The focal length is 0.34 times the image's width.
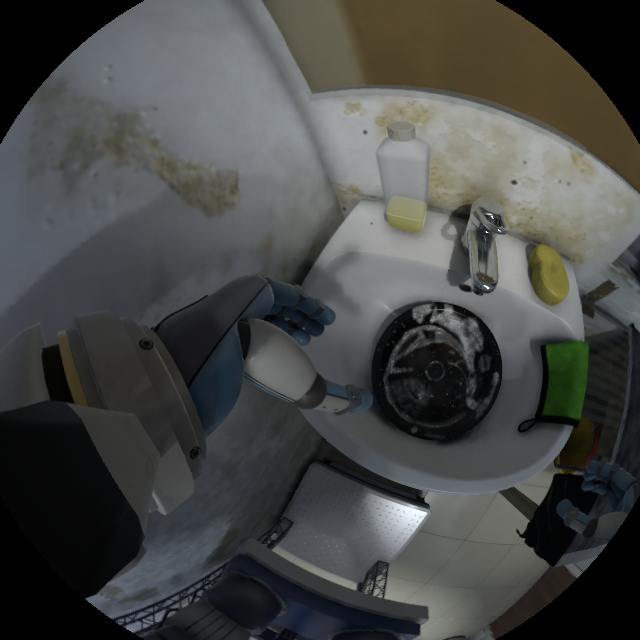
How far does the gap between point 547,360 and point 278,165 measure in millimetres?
515

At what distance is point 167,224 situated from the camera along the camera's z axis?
0.507 ft

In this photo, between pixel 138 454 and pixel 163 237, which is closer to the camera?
pixel 138 454

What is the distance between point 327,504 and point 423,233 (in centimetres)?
106.0

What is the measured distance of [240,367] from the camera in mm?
72

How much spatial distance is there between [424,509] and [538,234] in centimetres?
101.9

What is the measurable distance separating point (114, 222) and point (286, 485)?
98.6cm

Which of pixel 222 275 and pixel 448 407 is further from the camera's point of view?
pixel 448 407

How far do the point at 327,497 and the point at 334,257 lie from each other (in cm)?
97.1

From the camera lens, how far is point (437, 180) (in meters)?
0.258

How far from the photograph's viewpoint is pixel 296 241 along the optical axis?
0.340 m

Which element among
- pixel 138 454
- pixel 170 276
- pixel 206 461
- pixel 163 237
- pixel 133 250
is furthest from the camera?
pixel 206 461

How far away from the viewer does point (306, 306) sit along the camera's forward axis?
0.157m

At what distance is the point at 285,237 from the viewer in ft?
1.028

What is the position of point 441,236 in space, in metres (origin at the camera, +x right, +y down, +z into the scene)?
(0.197, -0.135, 0.301)

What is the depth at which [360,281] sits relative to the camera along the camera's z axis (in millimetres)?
396

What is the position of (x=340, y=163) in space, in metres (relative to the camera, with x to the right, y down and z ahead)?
(0.035, -0.270, 0.312)

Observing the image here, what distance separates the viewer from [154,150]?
0.109 metres

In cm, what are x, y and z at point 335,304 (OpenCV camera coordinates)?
(2.7, -2.7, 38.5)

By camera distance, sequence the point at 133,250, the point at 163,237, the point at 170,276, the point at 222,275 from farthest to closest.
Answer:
1. the point at 222,275
2. the point at 170,276
3. the point at 163,237
4. the point at 133,250

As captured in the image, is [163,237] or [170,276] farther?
[170,276]

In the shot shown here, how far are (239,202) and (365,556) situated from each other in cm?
132.2

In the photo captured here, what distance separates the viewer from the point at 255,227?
0.255 metres
